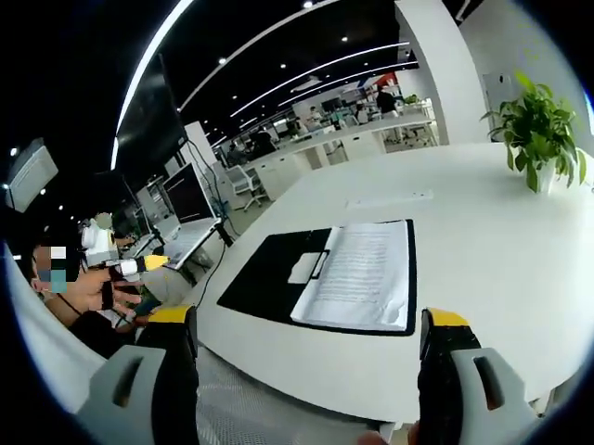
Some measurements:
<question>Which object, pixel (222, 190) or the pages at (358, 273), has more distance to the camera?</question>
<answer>pixel (222, 190)</answer>
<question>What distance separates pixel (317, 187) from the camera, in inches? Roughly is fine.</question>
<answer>38 in</answer>
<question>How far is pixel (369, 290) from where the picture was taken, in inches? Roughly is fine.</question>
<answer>13 in</answer>
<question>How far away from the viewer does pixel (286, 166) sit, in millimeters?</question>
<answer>2790 mm</answer>
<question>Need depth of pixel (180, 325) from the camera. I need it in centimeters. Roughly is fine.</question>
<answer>7 cm</answer>
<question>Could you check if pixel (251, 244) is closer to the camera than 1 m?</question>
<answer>yes</answer>
